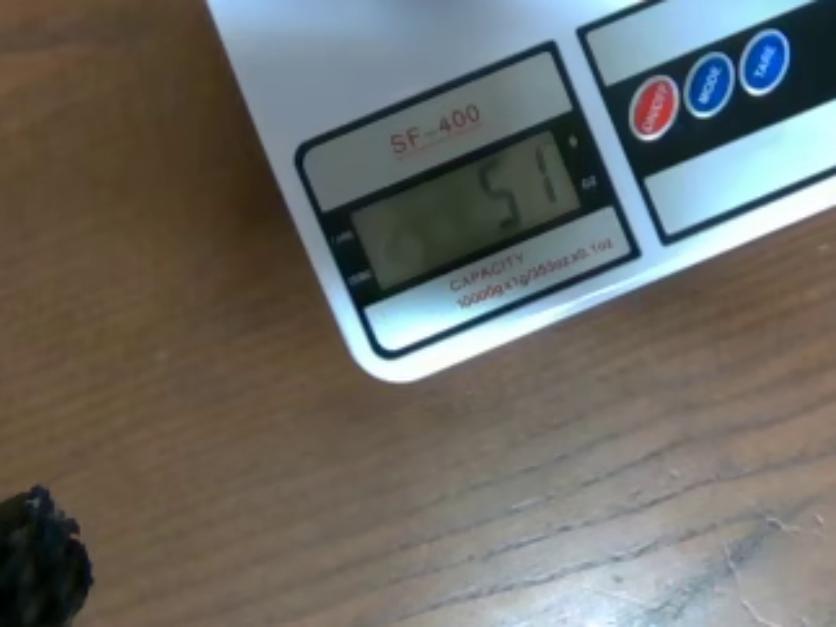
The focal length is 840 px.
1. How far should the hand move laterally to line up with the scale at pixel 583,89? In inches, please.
Right by 1.0 inches
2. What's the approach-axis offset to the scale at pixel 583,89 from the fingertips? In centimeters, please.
~12.5 centimeters
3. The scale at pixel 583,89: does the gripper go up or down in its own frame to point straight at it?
Up
